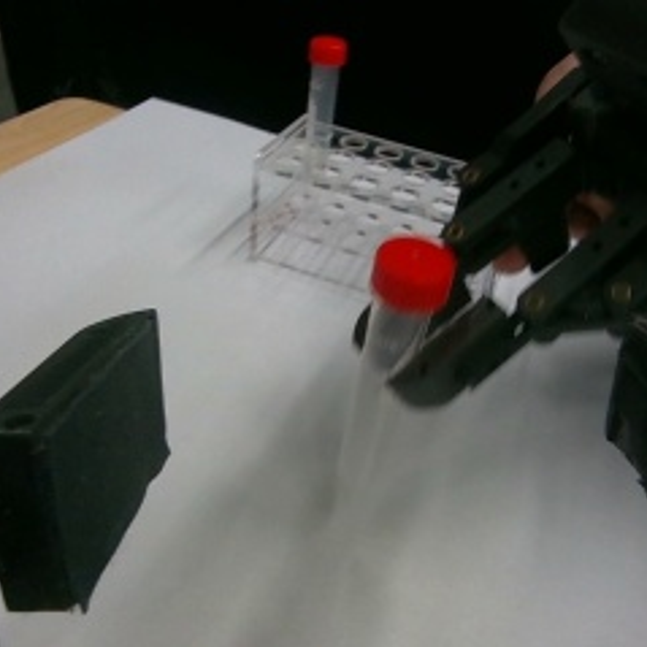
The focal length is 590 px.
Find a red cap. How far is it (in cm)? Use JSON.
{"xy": [415, 263], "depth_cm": 15.3}
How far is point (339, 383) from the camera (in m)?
0.314
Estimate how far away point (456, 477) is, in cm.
27.7
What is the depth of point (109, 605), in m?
0.214
